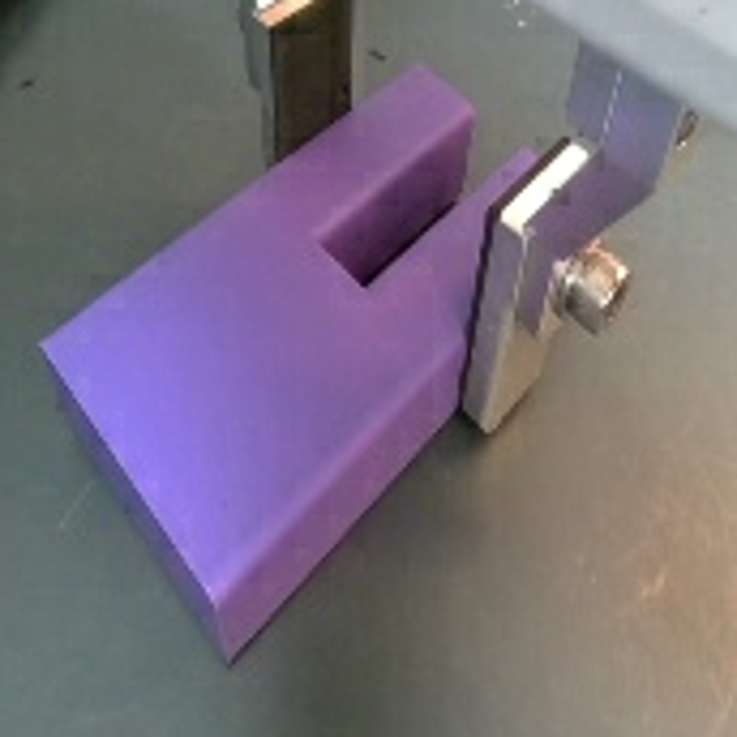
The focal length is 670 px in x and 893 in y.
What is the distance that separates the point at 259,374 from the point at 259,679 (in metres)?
0.041

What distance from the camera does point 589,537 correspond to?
13.0 cm

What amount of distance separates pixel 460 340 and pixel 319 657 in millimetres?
53

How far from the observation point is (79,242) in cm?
15.8

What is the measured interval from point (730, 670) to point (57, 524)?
125 mm

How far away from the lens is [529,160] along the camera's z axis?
162 mm

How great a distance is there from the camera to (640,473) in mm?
138

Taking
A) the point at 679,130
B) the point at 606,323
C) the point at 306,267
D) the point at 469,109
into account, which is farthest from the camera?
the point at 469,109

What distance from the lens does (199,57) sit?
196 mm

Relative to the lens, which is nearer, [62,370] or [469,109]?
[62,370]

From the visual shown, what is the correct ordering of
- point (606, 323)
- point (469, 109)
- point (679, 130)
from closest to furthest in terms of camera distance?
point (679, 130) → point (606, 323) → point (469, 109)

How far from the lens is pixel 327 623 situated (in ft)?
0.386

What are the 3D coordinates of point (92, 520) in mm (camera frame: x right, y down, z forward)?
(-52, 22, 124)

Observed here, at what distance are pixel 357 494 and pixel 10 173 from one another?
0.368 feet

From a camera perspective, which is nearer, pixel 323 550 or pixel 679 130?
pixel 679 130

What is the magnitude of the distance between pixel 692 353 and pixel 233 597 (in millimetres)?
112

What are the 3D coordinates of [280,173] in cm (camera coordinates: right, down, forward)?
(-2.0, -3.3, 15.3)

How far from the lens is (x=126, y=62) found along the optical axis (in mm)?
193

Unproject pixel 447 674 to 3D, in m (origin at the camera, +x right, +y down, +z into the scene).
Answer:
(0.014, 0.040, 0.115)

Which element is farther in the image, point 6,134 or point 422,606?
point 6,134

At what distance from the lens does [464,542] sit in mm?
128

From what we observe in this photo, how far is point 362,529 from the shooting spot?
0.417 feet

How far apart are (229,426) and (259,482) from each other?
10mm
